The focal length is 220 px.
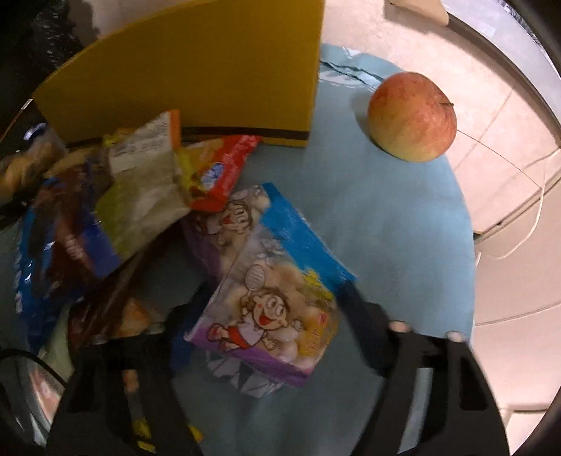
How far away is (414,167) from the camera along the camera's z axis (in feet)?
0.52

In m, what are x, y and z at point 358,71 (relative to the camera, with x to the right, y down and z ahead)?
(0.108, -0.214, 0.218)

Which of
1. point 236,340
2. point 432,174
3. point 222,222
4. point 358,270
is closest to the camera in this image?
point 236,340

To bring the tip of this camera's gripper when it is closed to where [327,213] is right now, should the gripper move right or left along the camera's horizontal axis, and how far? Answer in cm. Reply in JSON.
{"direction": "right", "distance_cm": 3.1}

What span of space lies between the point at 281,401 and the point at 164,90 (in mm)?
214

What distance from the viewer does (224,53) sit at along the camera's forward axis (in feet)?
0.30

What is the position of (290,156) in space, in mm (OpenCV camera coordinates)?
(9, -57, 160)

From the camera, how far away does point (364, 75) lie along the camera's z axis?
216 millimetres

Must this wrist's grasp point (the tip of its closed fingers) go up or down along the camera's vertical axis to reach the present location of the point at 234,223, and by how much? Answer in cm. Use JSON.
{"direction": "up", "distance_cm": 3.9}

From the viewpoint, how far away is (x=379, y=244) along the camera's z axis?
129 millimetres

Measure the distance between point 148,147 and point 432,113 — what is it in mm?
202

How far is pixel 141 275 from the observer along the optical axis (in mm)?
119

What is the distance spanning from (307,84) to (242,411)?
0.645 feet

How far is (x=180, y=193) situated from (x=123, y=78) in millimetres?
115

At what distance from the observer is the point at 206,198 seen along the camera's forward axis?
10.4 centimetres

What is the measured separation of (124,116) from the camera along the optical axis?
13.6 cm

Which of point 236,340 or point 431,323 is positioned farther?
point 431,323

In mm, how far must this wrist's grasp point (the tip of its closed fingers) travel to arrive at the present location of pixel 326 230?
47

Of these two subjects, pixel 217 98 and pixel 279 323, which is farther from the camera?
pixel 217 98

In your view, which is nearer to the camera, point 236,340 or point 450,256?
point 236,340

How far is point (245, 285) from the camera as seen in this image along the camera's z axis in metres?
0.09

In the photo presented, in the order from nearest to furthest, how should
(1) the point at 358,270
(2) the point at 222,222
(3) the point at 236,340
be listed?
(3) the point at 236,340 → (2) the point at 222,222 → (1) the point at 358,270

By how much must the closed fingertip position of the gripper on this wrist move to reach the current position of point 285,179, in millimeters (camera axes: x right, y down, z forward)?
(4, -72, 21)

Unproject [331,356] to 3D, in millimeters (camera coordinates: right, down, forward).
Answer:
(29, 70, 102)

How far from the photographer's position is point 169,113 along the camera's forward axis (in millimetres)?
125

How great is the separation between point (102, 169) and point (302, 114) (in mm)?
158

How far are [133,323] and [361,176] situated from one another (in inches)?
6.91
